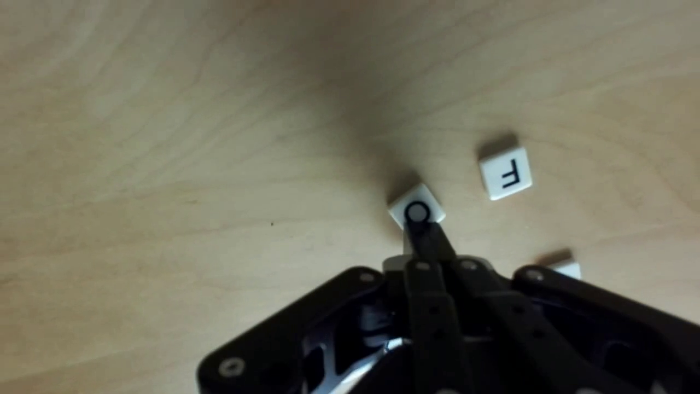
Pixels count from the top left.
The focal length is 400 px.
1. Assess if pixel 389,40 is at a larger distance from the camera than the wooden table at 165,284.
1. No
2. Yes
1. No
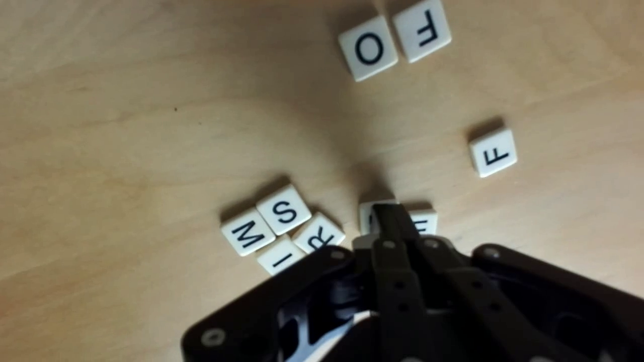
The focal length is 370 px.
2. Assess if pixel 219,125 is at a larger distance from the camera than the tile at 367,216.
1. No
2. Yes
1. No
